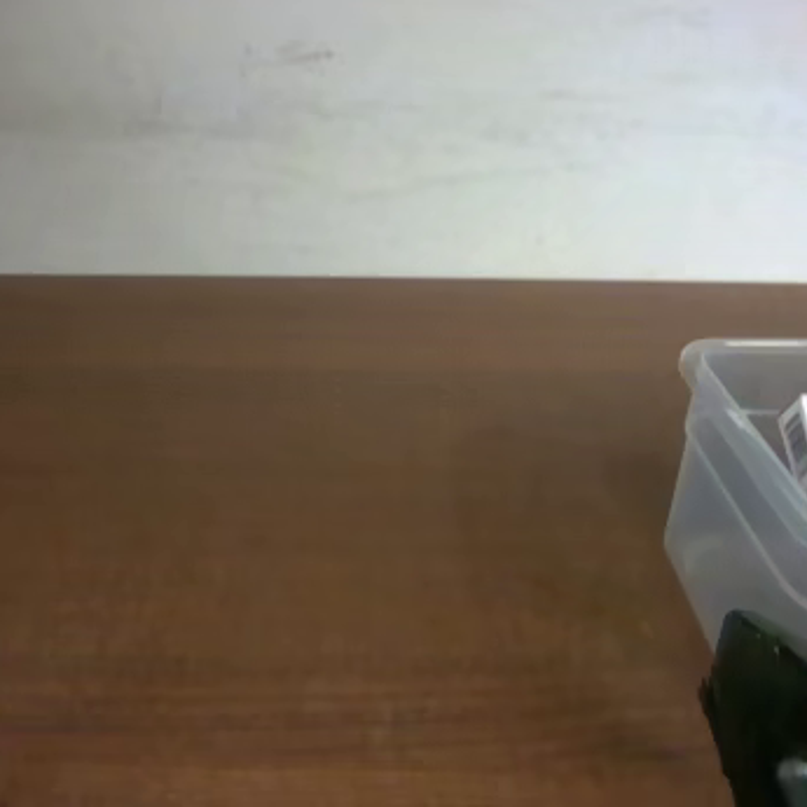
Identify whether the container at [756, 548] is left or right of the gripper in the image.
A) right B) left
A
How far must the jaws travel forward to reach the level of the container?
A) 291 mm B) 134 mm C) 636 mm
B
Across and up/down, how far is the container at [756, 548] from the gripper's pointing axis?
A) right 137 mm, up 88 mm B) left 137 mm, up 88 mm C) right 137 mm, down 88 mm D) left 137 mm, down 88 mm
C
